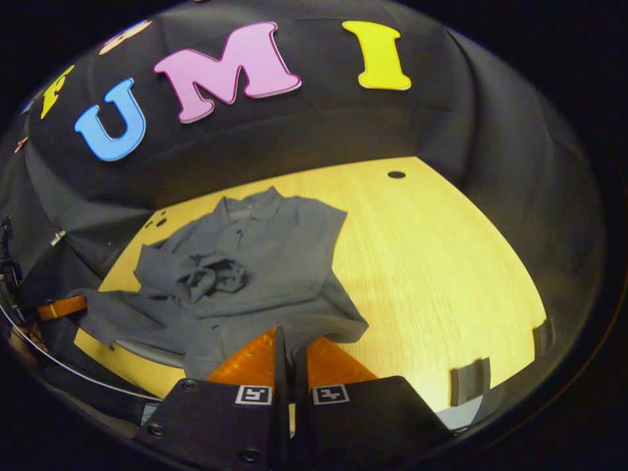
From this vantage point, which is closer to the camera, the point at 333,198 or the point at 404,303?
the point at 404,303

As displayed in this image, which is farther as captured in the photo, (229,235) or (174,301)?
(229,235)

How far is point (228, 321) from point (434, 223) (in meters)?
0.428

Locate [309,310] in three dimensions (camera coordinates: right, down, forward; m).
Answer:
(-0.005, 0.121, 0.283)

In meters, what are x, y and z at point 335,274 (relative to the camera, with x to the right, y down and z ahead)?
(0.036, 0.072, 0.336)

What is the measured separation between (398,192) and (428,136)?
1.072 ft

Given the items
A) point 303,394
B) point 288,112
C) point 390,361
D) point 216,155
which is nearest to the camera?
point 303,394

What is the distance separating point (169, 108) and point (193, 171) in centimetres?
27.5

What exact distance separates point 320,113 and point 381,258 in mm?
462

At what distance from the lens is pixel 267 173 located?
66.8 centimetres

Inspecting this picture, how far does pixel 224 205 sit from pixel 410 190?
520 millimetres

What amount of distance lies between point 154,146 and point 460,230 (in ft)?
2.794

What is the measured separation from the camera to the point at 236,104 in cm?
42.8

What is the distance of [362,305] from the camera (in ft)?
0.917

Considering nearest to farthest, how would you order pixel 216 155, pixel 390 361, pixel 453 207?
pixel 390 361 → pixel 453 207 → pixel 216 155

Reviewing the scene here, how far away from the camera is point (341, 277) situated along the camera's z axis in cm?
32.8

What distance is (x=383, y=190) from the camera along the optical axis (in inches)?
20.24

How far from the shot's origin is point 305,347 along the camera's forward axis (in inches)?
4.52

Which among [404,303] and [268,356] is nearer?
[268,356]

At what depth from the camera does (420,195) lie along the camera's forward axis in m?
0.465

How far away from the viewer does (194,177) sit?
62.2cm

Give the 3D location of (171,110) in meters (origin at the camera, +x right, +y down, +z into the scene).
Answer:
(-0.378, -0.406, 0.382)

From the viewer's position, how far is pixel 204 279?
0.297 m
